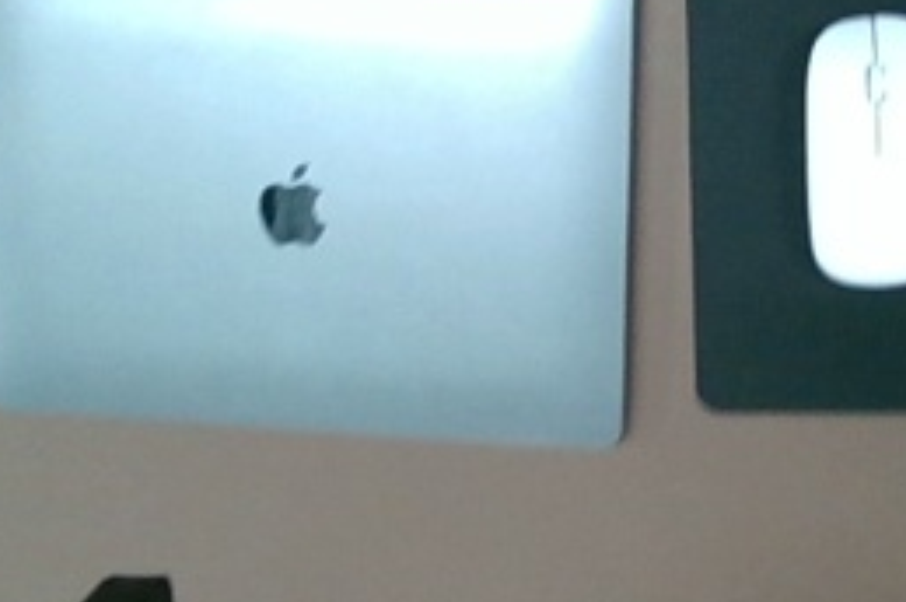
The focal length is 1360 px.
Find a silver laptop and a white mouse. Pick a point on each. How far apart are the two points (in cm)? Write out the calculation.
Silver laptop: at (309, 194), depth ≈ 60.5 cm
White mouse: at (876, 103), depth ≈ 56.3 cm
Offset across the image ≈ 24.9 cm
Depth offset = 60.5 - 56.3 = 4.2 cm
Distance = √(offset across the image² + depth offset²) = √(24.9² + 4.2²) = 25.3 cm
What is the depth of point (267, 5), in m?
0.599
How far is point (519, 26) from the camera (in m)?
0.585
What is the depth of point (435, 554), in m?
0.622
